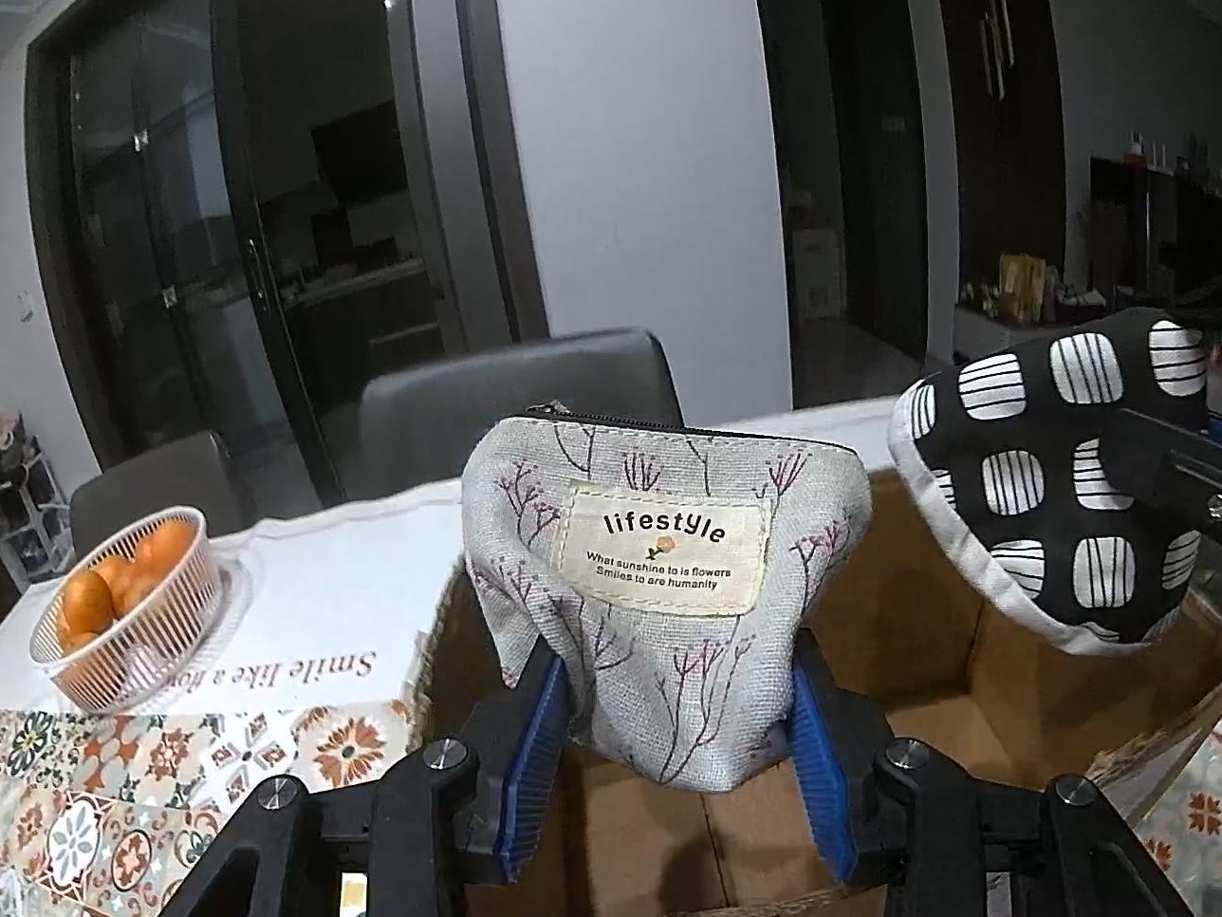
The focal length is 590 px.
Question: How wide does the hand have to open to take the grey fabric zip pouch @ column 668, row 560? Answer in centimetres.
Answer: around 6.9 centimetres

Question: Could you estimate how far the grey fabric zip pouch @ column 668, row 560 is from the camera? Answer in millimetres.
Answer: around 122 millimetres

